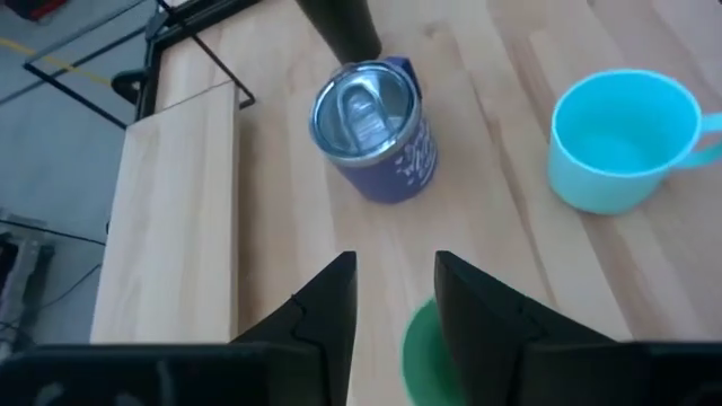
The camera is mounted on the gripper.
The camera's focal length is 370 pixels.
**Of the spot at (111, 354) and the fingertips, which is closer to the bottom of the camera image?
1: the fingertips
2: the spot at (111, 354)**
2

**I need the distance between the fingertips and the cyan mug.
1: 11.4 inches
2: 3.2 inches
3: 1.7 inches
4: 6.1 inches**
1

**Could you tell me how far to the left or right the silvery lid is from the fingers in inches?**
0.4 inches to the left

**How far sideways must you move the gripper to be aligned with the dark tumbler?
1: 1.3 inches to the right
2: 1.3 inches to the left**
2

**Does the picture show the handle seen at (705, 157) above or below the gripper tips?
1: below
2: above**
2

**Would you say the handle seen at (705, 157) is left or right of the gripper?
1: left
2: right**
2

